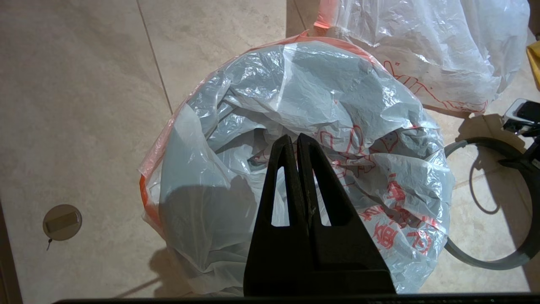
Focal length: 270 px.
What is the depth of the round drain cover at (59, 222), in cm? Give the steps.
Physical size ≈ 6.1 cm
Endpoints: (43, 222), (81, 222)
Apparent size = 81 − 43 = 38 px
Distance from the camera = focal length × physical size / apparent size = 270 × 6.1 / 38 = 43.3 cm
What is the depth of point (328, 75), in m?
0.251
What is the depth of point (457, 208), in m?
0.535
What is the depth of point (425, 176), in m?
0.243
